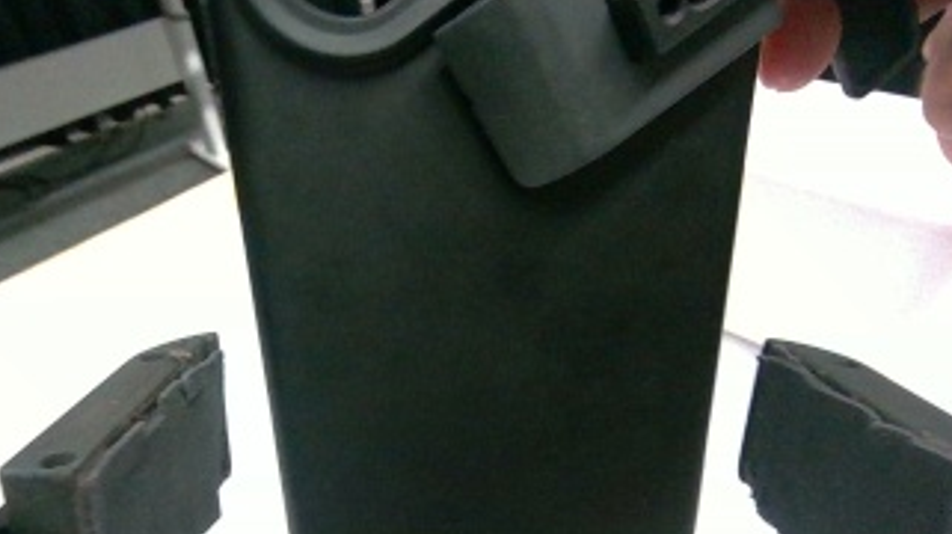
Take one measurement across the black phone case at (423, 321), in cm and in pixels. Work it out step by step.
Physical span ≈ 6.6 cm
Endpoints: (259, 321), (719, 321)
Apparent span = 719 − 259 = 460 px
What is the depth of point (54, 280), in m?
0.439
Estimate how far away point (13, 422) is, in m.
0.318
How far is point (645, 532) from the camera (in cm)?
11.9
